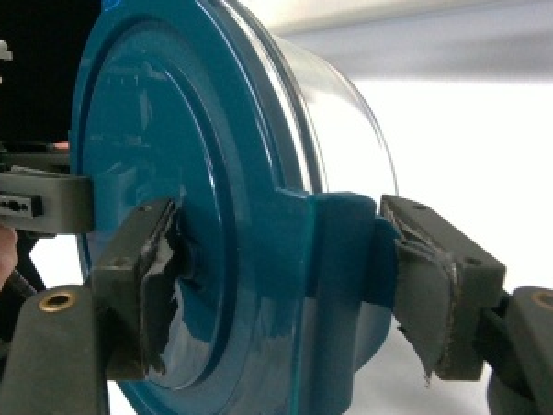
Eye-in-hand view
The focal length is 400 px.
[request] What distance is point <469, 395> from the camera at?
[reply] Roughly 14.2 centimeters.
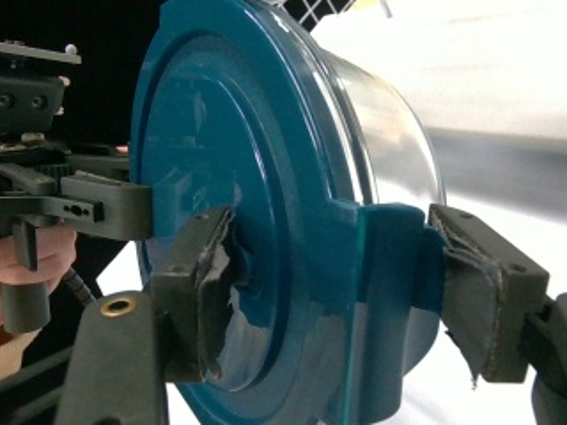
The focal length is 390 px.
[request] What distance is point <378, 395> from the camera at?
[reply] Roughly 7.1 centimeters.
